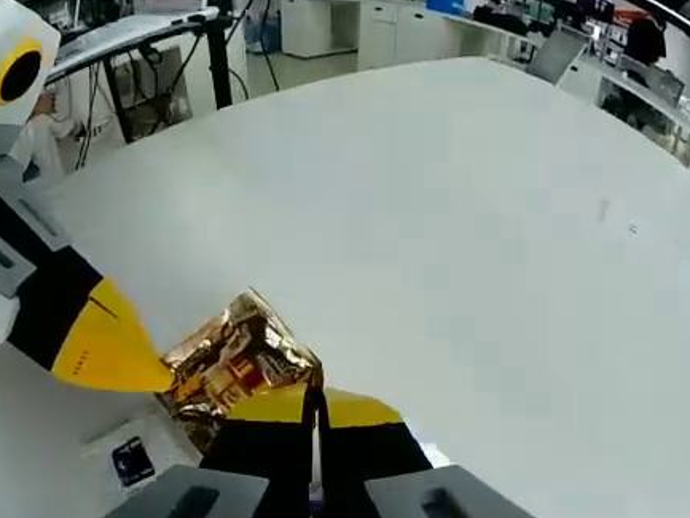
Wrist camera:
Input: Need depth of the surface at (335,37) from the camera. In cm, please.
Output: 307.5 cm.
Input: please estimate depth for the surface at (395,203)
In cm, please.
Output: 27.3 cm.
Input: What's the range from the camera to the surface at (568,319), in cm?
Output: 19.7 cm.
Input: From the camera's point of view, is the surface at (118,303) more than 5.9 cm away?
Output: Yes.
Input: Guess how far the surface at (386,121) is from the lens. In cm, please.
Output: 38.7 cm.
